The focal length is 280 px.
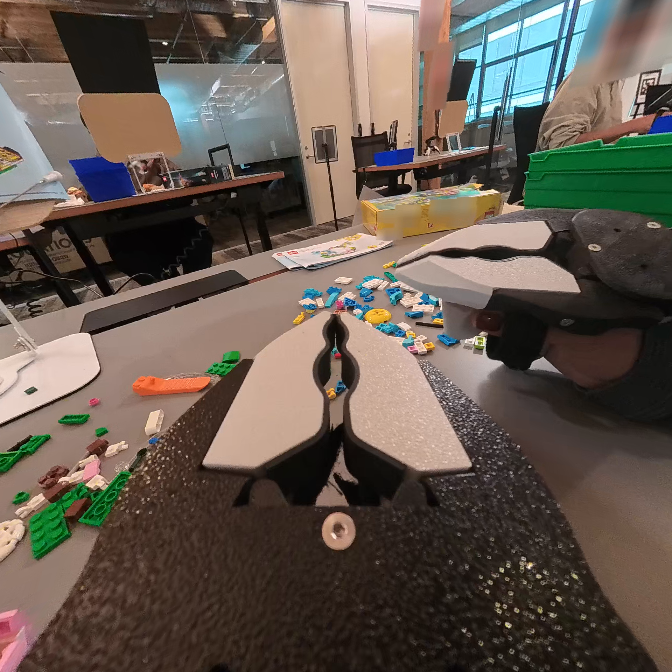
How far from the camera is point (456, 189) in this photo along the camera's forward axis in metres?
0.68

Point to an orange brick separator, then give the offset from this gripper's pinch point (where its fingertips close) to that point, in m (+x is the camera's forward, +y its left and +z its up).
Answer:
(171, 384), offset (0.126, 0.158, -0.056)

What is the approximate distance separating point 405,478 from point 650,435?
213mm

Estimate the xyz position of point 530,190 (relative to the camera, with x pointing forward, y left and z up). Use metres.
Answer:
(0.491, -0.338, 0.253)

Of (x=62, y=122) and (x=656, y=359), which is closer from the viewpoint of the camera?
(x=656, y=359)

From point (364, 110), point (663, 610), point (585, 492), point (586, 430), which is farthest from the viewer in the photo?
point (364, 110)

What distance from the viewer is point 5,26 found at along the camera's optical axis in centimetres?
227.5

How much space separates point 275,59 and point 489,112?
3177mm

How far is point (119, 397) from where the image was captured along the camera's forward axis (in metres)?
0.27

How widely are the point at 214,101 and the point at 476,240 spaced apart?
4.14m

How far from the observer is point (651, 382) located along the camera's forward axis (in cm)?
16.1

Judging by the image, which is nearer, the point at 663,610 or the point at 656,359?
the point at 663,610

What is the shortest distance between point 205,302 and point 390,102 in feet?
17.06

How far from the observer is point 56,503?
0.18 meters

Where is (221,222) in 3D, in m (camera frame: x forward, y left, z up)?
(3.756, 1.527, 1.508)

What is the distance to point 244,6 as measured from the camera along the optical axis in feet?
9.72

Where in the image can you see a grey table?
[546,473]

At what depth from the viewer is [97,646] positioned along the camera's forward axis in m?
0.04

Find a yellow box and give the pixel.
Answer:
[432,214]

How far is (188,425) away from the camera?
0.07 meters
